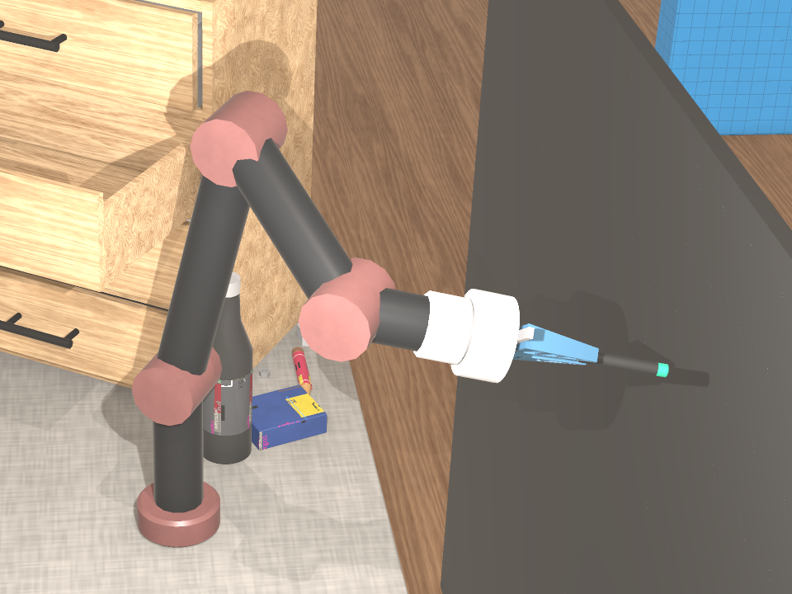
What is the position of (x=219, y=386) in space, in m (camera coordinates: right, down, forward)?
(-0.200, 0.101, 1.987)

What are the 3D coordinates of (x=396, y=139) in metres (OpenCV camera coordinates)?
(0.001, -0.449, 5.031)

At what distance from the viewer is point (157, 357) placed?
5.964 ft

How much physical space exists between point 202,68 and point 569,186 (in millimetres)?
580

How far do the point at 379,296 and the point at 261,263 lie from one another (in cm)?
59.2

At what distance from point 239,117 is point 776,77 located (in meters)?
3.712

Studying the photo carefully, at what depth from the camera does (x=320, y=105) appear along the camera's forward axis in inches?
205.45

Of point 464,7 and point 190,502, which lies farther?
point 464,7

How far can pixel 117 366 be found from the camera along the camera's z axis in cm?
214.5

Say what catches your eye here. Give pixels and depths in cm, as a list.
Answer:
- box (285, 417): 208.0 cm

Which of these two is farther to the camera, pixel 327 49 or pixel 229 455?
pixel 327 49

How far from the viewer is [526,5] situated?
8.147 feet

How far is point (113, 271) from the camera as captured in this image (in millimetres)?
1855

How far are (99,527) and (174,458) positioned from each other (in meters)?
0.137

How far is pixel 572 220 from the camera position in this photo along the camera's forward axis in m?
2.278

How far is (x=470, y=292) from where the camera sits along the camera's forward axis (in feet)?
5.396

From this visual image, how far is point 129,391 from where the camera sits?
2.163m

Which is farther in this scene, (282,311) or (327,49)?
(327,49)
